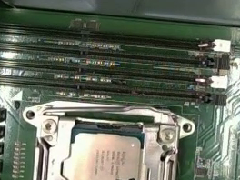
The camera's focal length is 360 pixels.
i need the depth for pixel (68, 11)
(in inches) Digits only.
8.4
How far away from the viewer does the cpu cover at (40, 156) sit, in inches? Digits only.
8.4
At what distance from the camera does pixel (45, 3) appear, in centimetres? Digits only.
20.6
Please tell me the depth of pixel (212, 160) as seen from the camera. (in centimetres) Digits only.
22.2
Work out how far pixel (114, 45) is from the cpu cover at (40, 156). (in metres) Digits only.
0.078
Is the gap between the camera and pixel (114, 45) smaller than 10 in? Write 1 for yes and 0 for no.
1
